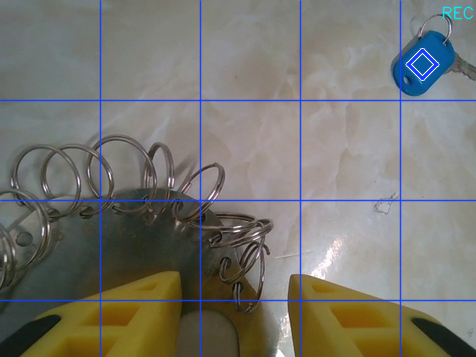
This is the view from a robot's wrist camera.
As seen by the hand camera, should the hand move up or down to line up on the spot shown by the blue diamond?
Up
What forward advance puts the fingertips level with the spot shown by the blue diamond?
0.097 m
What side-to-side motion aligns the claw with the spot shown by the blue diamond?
Right: 0.099 m
